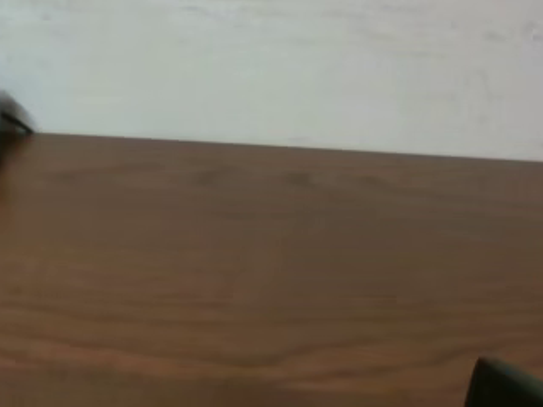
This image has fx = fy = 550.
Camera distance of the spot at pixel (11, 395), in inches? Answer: 11 inches.
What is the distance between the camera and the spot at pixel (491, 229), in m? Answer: 0.50 meters.
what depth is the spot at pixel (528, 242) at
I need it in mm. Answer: 490 millimeters.
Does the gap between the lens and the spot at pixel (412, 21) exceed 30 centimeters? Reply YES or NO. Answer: YES.
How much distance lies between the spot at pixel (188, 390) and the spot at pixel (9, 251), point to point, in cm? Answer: 19 centimeters.
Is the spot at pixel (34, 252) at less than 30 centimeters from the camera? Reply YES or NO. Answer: NO.
